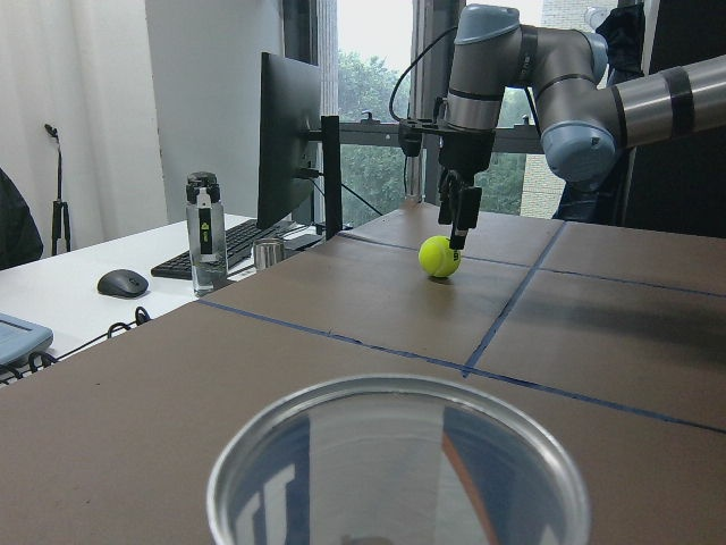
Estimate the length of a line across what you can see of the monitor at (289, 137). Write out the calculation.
Actual size ~ 31.5 cm
Opposite edges: (288, 214), (291, 59)
Size in pixels = sqrt((291 - 288)**2 + (214 - 59)**2) = 155 px
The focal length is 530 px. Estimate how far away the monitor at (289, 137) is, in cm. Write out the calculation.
Depth = focal length * actual size / size in pixels = 530 * 31.5 / 155 = 107.7 cm
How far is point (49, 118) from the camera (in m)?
2.412
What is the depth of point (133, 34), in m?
2.159
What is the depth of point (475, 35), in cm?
65.3
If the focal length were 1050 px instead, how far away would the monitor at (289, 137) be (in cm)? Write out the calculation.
Depth = focal length * actual size / size in pixels = 1050 * 31.5 / 155 = 213.4 cm
